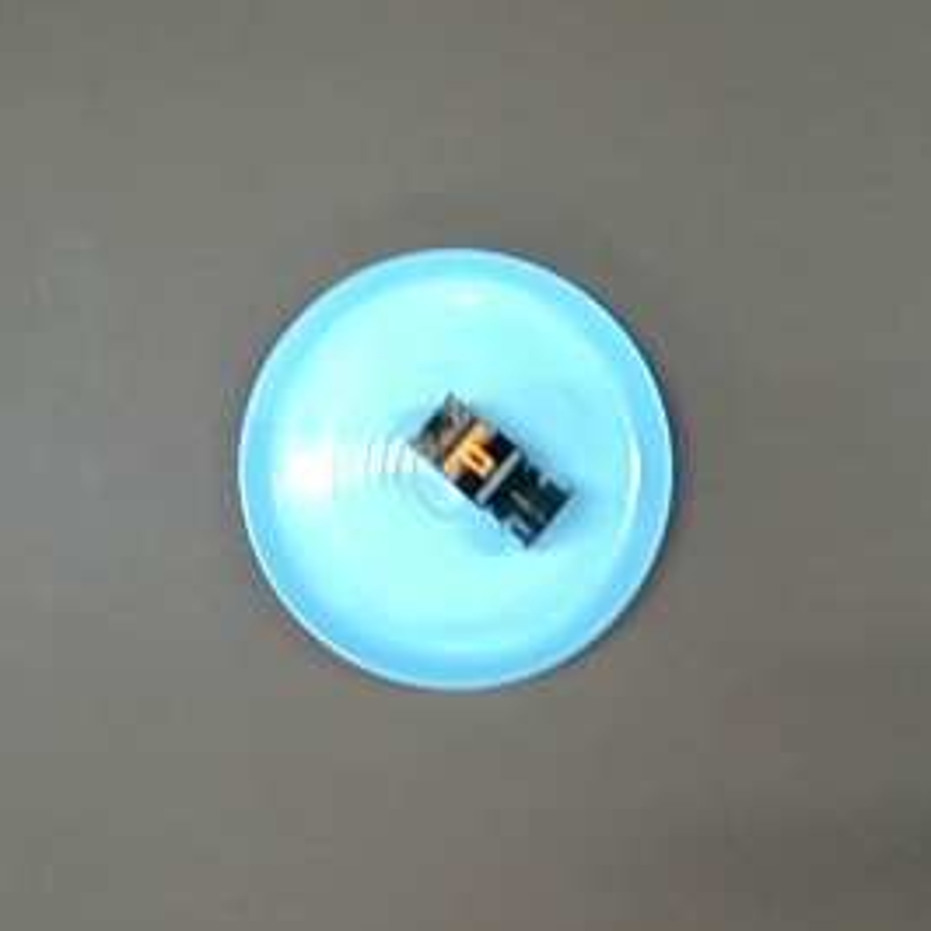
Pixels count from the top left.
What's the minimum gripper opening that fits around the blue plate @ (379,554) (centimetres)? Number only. 18.5
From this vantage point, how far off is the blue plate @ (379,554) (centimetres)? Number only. 59.4
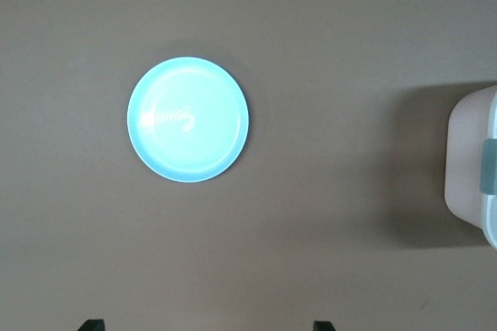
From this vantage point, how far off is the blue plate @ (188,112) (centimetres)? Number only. 54.0
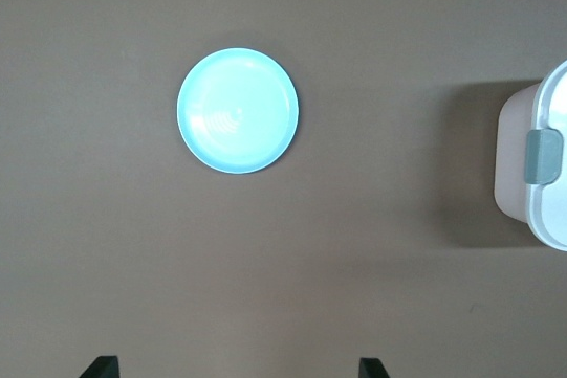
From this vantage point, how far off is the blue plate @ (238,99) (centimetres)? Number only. 62.3
